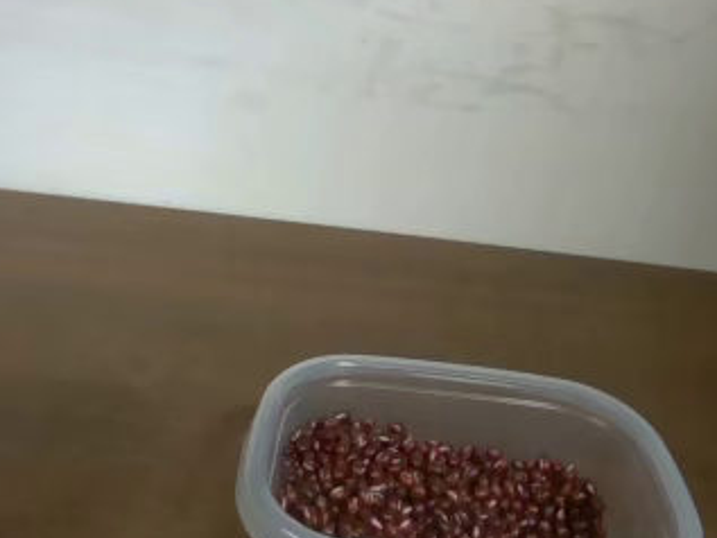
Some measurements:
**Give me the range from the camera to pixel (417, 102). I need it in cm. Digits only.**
58.5

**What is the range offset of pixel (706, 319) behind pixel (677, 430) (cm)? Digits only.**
13.3

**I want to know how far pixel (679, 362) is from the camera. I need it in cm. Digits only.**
49.1

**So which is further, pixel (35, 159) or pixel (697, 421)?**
pixel (35, 159)

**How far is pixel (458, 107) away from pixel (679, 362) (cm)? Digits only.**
25.3

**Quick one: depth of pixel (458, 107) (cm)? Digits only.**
58.4

